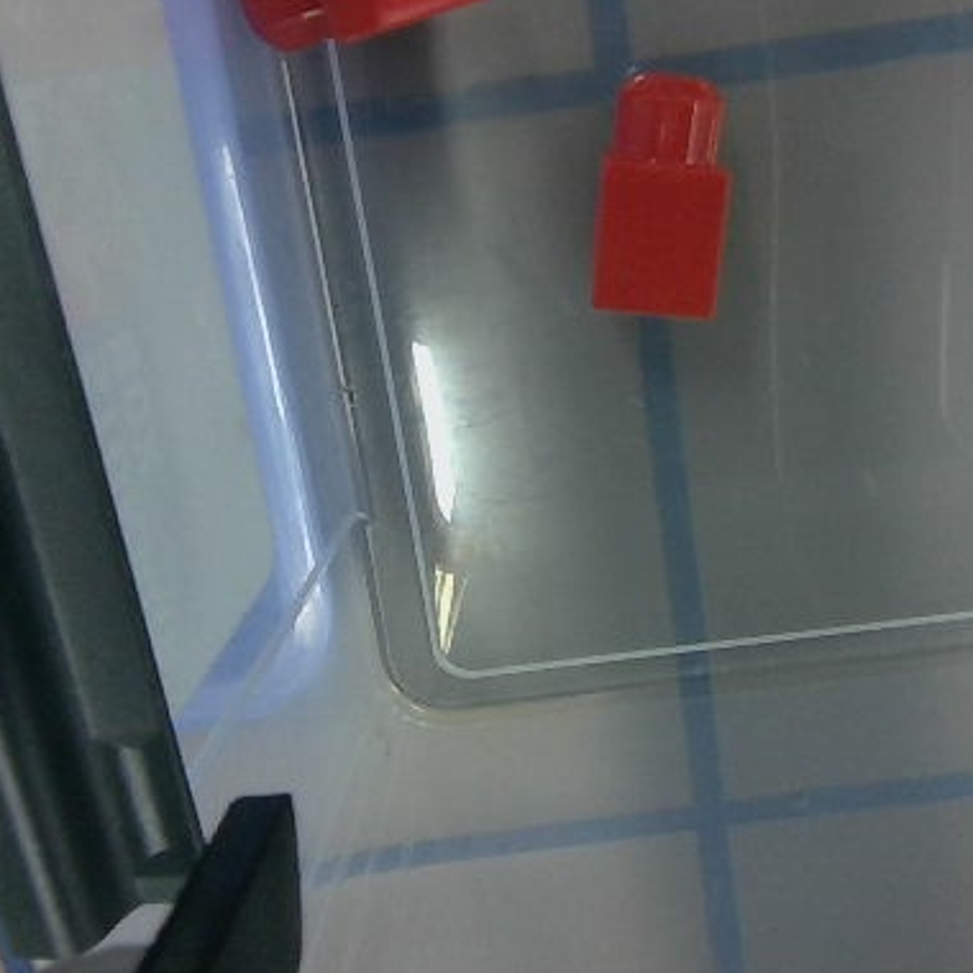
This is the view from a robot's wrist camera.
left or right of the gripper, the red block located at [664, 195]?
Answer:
Right
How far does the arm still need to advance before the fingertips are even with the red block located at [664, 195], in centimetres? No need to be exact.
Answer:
Approx. 14 cm
